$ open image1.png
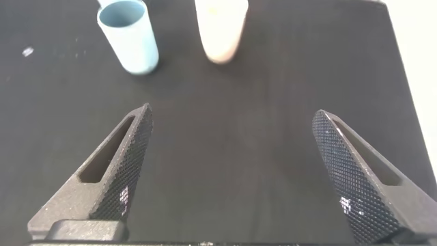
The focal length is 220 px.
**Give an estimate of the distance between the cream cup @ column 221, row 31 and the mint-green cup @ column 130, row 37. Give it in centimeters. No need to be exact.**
As the crow flies, the cream cup @ column 221, row 31 to the mint-green cup @ column 130, row 37 is 13 centimeters.

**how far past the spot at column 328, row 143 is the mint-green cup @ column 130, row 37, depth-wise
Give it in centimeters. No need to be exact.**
Along the optical axis, the mint-green cup @ column 130, row 37 lies beyond the spot at column 328, row 143 by 20 centimeters.

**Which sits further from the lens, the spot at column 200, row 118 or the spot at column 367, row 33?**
Of the pair the spot at column 367, row 33 and the spot at column 200, row 118, the one farther out is the spot at column 367, row 33.

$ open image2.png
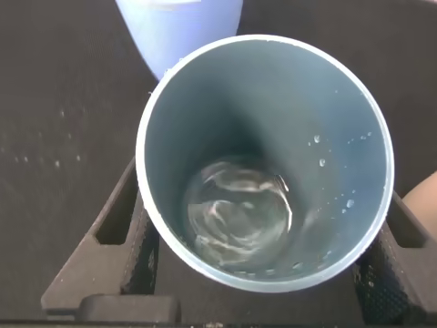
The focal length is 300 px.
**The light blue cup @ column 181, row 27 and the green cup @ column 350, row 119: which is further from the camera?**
In this photo, of the light blue cup @ column 181, row 27 and the green cup @ column 350, row 119, the more distant one is the light blue cup.

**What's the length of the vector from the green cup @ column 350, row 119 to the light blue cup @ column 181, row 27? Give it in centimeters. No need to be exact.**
The segment joining the green cup @ column 350, row 119 and the light blue cup @ column 181, row 27 has a length of 10 centimeters.

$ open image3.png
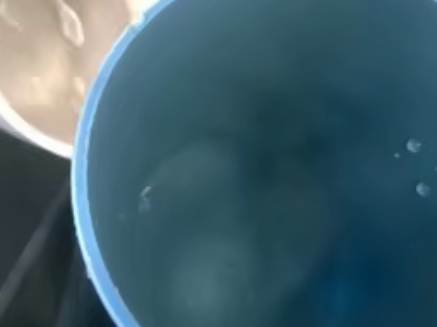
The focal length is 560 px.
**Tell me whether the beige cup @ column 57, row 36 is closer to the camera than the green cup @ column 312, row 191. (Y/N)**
N

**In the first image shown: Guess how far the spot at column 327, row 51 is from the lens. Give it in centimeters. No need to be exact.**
The spot at column 327, row 51 has a depth from the camera of 43 centimeters.

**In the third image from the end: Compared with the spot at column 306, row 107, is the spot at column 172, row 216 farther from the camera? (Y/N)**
N

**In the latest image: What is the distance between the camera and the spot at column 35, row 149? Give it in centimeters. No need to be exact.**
The picture puts the spot at column 35, row 149 at a depth of 27 centimeters.

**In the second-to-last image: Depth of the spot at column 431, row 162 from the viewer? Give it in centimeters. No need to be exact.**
The spot at column 431, row 162 sits 22 centimeters from the camera.

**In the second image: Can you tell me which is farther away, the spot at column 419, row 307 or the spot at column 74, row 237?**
Comparing the spot at column 74, row 237 and the spot at column 419, row 307, the more distant object is the spot at column 74, row 237.

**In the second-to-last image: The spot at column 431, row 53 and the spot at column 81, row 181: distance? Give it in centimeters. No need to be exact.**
Measured point to point, the spot at column 431, row 53 and the spot at column 81, row 181 are 32 centimeters apart.

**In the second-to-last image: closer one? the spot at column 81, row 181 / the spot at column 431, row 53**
Of the spot at column 81, row 181 and the spot at column 431, row 53, the lower depth value goes to the spot at column 81, row 181.

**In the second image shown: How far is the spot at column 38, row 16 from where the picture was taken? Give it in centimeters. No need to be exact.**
In camera coordinates, the spot at column 38, row 16 has a depth of 27 centimeters.

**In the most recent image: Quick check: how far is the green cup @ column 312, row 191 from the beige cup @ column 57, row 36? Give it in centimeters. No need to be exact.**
The straight-line distance between the green cup @ column 312, row 191 and the beige cup @ column 57, row 36 is 16 centimeters.

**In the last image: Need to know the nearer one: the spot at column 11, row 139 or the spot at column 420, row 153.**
Of the spot at column 420, row 153 and the spot at column 11, row 139, the one nearer the lens is the spot at column 420, row 153.

